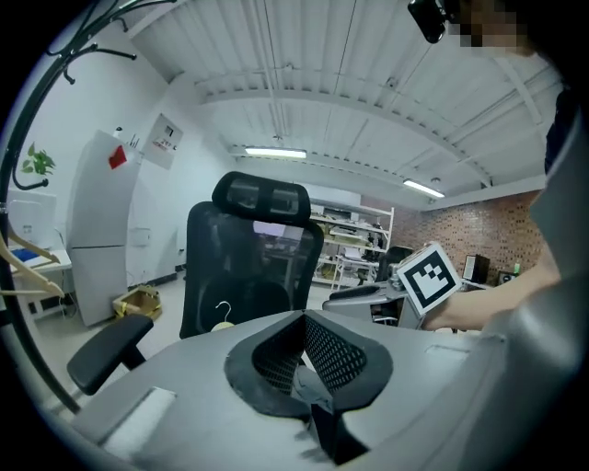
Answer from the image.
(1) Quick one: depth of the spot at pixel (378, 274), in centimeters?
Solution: 128.9 cm
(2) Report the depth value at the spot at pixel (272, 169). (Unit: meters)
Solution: 3.264 m
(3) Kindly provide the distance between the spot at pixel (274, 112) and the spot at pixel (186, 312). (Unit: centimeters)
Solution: 263.1 cm
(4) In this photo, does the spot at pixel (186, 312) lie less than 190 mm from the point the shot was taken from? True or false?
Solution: false
